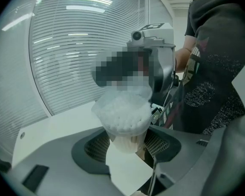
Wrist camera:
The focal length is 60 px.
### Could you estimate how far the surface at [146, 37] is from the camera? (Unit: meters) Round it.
Approximately 0.09 m

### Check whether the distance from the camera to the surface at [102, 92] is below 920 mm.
Yes

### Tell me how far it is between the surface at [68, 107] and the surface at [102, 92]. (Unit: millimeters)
Approximately 324 mm

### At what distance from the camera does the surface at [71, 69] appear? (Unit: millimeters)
Approximately 349 mm

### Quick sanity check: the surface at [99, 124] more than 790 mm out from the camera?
No

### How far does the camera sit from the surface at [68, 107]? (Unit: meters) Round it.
Approximately 0.44 m

